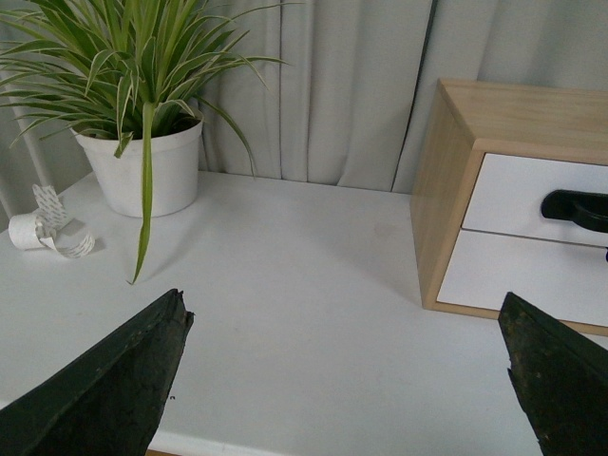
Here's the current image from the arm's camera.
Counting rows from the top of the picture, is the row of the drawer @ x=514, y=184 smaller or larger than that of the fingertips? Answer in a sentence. The row number is smaller for the drawer @ x=514, y=184.
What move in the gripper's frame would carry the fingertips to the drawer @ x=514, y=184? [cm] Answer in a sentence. Using the gripper's own axes, the move from the fingertips to the drawer @ x=514, y=184 is 18.3 cm right, 6.7 cm down and 24.1 cm forward.
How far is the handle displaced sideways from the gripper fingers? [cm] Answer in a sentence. Taken left-right from the claw, the handle is located 23.2 cm right.
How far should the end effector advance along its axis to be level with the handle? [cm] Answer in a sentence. In the gripper's forward direction, the gap from the tips to the handle measures 21.2 cm.
